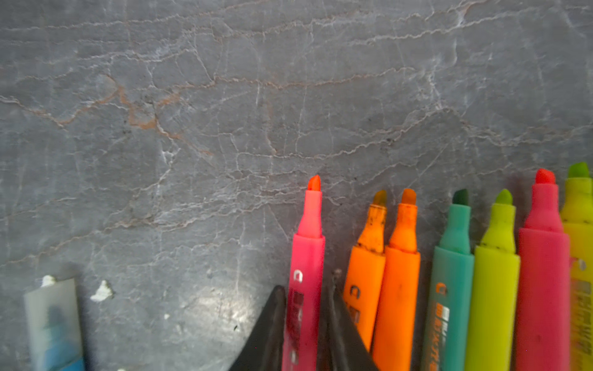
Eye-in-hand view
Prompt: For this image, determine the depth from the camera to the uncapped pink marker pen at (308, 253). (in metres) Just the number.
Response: 0.090

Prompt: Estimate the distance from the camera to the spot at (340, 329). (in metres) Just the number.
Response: 0.071

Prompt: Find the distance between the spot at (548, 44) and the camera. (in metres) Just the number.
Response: 0.108

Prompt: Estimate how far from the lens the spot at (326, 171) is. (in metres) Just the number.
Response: 0.107

